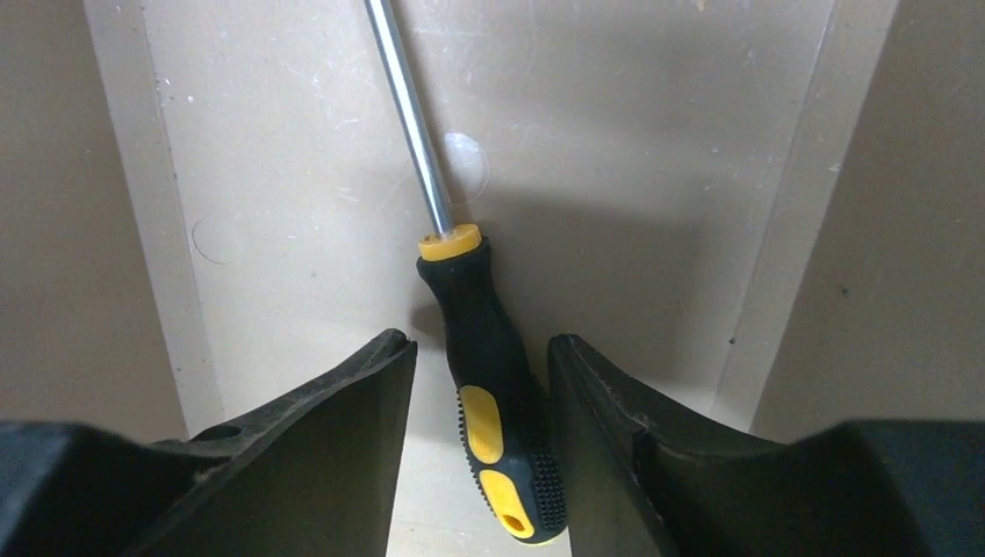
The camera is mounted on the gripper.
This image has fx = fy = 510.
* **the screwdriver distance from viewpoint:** 138 mm.
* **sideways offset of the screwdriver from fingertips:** 6 mm to the right.
